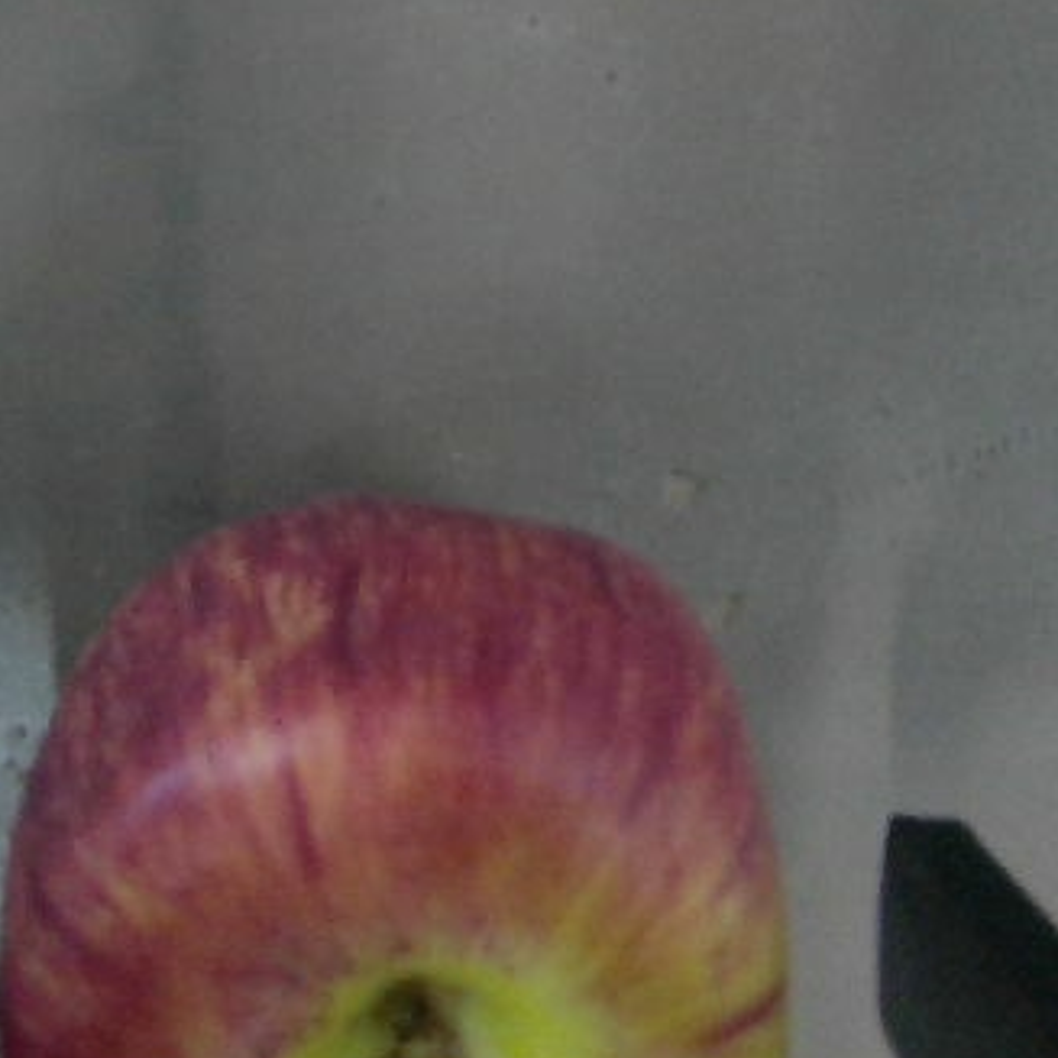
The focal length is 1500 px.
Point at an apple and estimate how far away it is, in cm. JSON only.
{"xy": [396, 816], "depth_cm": 10.4}
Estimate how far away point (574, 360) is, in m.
0.156
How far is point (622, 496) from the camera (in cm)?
15.8
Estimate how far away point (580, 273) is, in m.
0.155
